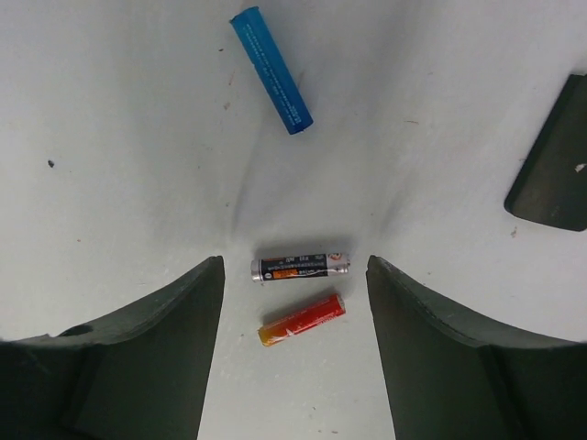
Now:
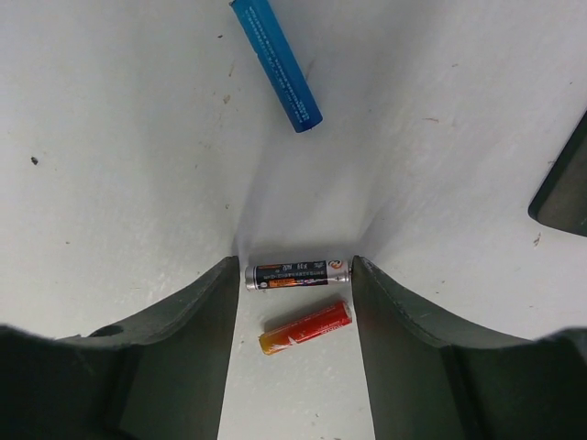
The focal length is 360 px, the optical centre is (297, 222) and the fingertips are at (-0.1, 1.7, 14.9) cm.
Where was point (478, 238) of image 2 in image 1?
[460, 232]
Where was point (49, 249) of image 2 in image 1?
[62, 247]
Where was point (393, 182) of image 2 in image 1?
[378, 180]
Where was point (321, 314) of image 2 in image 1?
[316, 306]
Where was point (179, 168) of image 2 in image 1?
[183, 169]
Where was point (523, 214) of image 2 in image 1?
[499, 208]
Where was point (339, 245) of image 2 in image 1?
[331, 238]
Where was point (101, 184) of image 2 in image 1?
[111, 185]
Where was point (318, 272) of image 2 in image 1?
[319, 263]
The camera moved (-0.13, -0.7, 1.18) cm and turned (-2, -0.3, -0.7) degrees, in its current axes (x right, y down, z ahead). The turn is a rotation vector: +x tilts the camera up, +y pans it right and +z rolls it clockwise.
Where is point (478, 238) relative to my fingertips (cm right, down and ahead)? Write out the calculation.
Same point in image 1: (460, 232)
Lens distortion: small
Without the rotation = (460, 232) rotated by (2, 0.3, 0.7) degrees = (462, 221)
Shift in y = 221 − 238 = -17 px
Pixels from centre = 221 − 222 = -1 px
Depth = (focal length × move down − pixels from centre × move ahead) / shift = (360 × (-0.7) − (-1) × 1.18) / (-17) = (-252 − (-1.18)) / (-17) = -250.82 / (-17) = 14.8 cm
Right of the camera = (x − centre x) × depth / focal length = (478 − 297) × 14.8 / 360 = 7.4 cm
Down from the camera = (y − centre y) × depth / focal length = (238 − 222) × 14.8 / 360 = 0.7 cm
From the fingertips = (right, down, depth) − fingertips = (7.4, 0.7, 14.8) − (-0.1, 1.7, 14.9) = (7.5, -1.0, -0.1) cm
Between the fingers? no
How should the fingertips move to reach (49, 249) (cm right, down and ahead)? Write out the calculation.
Same point in image 1: (62, 247)
Lens distortion: small
Without the rotation = (62, 247) rotated by (2, 0.3, 0.7) degrees = (65, 231)
Shift in y = 231 − 249 = -18 px
Pixels from centre = 231 − 222 = 9 px
Depth = (focal length × move down − pixels from centre × move ahead) / shift = (360 × (-0.7) − 9 × 1.18) / (-18) = (-252 − 10.62) / (-18) = -262.62 / (-18) = 14.6 cm
Right of the camera = (x − centre x) × depth / focal length = (49 − 297) × 14.6 / 360 = -10.1 cm
Down from the camera = (y − centre y) × depth / focal length = (249 − 222) × 14.6 / 360 = 1.1 cm
From the fingertips = (right, down, depth) − fingertips = (-10.1, 1.1, 14.6) − (-0.1, 1.7, 14.9) = (-10.0, -0.6, -0.3) cm
Between the fingers? no
